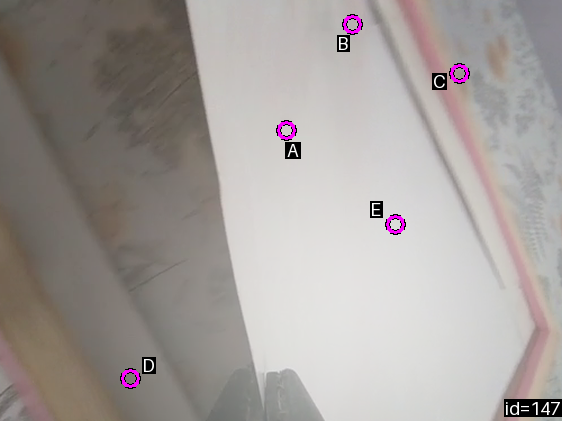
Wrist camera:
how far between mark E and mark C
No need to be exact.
Close to 20 centimeters.
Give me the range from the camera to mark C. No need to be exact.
About 42 centimeters from the camera.
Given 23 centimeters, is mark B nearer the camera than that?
no
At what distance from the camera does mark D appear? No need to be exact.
Estimated at 16 centimeters.
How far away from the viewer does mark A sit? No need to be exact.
Close to 23 centimeters.
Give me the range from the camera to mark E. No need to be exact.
29 centimeters.
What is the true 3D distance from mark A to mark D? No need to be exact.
That's roughly 13 centimeters.
